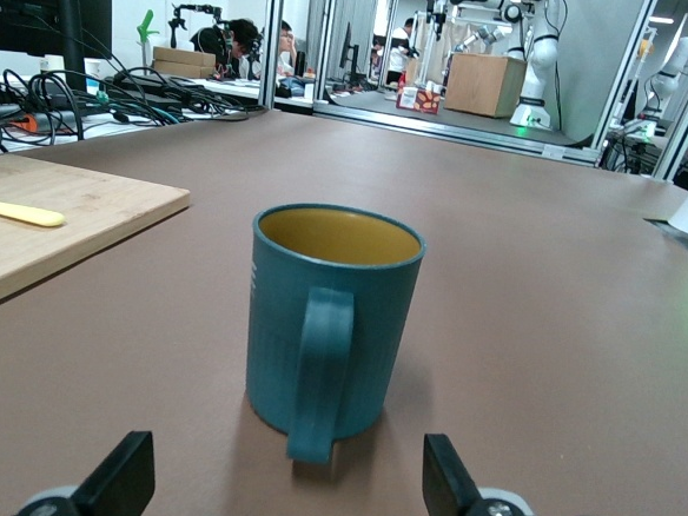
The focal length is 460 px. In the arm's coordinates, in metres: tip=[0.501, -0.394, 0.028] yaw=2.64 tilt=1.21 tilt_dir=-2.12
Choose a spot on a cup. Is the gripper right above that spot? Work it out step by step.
Cup: at (332, 323)
Where the gripper would land: (281, 514)
Gap right in the picture: about 0.011 m
Gap up in the picture: about 0.023 m
Picture right, in the arm's axes = (cos(yaw), sin(yaw)) = (cos(2.64), sin(2.64)) = (-0.877, 0.481)
Picture up, in the arm's axes = (-sin(yaw), cos(yaw)) = (-0.481, -0.877)
Move = gap right * picture right + gap up * picture up = 0.011 * (-0.877, 0.481) + 0.023 * (-0.481, -0.877) = (-0.021, -0.015) m
New position = tip + move = (0.501, -0.394) + (-0.021, -0.015) = (0.480, -0.409) m
Distance to move = sqrt((-0.021)^2 + (-0.015)^2) = 0.026 m
Lined up (within 0.02 m)? 0.026 >= 0.02, so no
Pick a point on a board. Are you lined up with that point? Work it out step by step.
Board: at (68, 243)
Where the gripper would land: (281, 514)
Gap right in the picture: about -0.177 m
Gap up in the picture: about 0.198 m
Picture right, in the arm's axes = (cos(yaw), sin(yaw)) = (cos(2.64), sin(2.64)) = (-0.877, 0.481)
Picture up, in the arm's axes = (-sin(yaw), cos(yaw)) = (-0.481, -0.877)
Move = gap right * picture right + gap up * picture up = -0.177 * (-0.877, 0.481) + 0.198 * (-0.481, -0.877) = (0.060, -0.259) m
New position = tip + move = (0.501, -0.394) + (0.060, -0.259) = (0.561, -0.653) m
Distance to move = sqrt(0.060^2 + (-0.259)^2) = 0.266 m
Lined up (within 0.02 m)? 0.266 >= 0.02, so no
